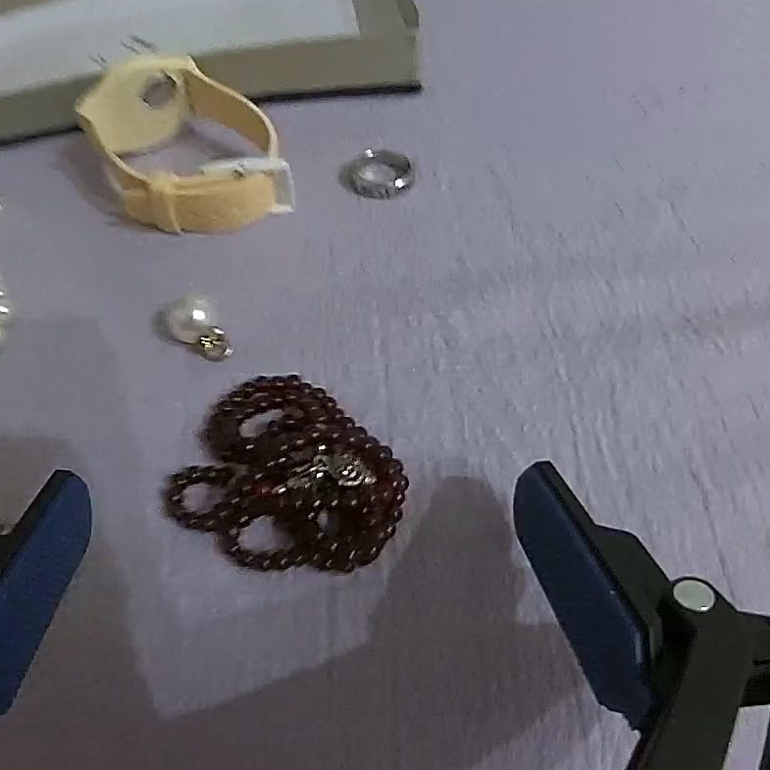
For a grab at the centre of this view, which way should the robot correct to get the beige watch, left or right?
A. right
B. left
Answer:
B
Which side border of the image, right or left, has more space between it and the beige watch?
A. right
B. left
Answer:
A
